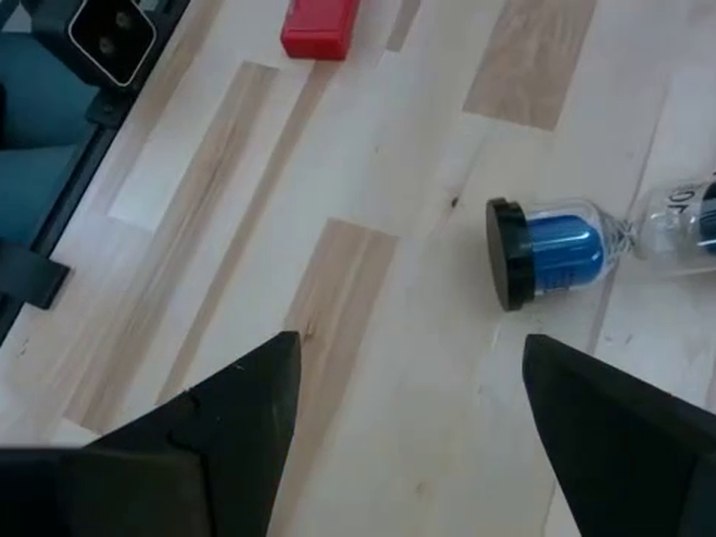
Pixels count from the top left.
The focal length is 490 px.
- The point at (190, 155) vs the point at (515, 487): how much deeper into the scene is the first, in centimeters?
- 7.6 cm.
- distance from camera to the point at (318, 357), in centimeters?
- 22.1 cm.
- From the camera, how far is the point at (466, 343), in centimeters?
- 21.0 cm.
- For this image, is the point at (130, 211) less than 10 cm away from the camera? True or false?
- False.
